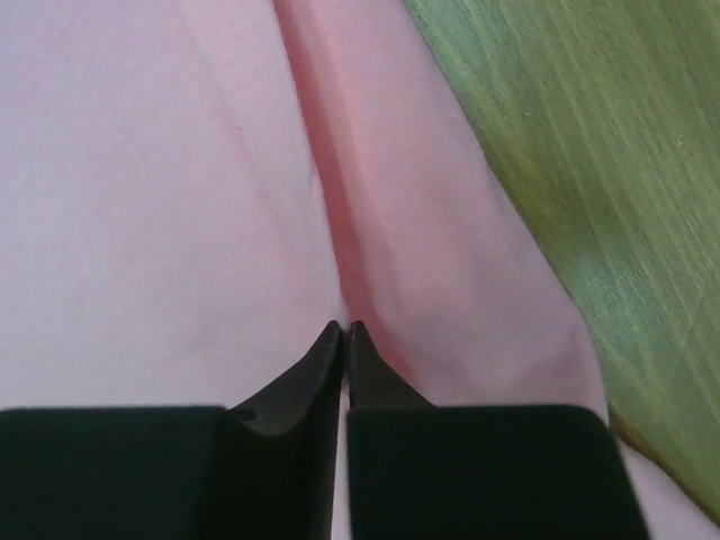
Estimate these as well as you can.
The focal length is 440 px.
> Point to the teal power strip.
Can't see any teal power strip
> Where in the image can you see a pink cloth?
(169, 203)
